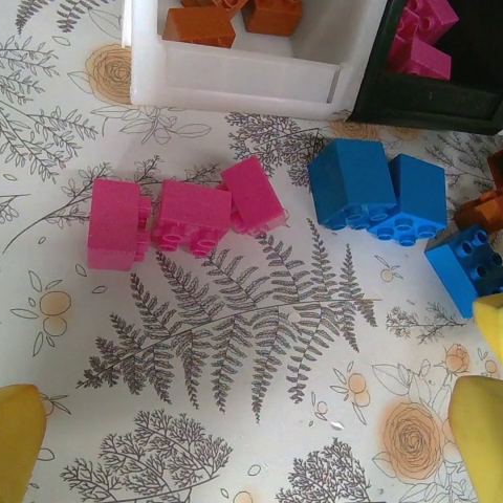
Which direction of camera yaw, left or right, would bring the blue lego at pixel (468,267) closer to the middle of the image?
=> right
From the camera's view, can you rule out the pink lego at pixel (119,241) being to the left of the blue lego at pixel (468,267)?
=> no
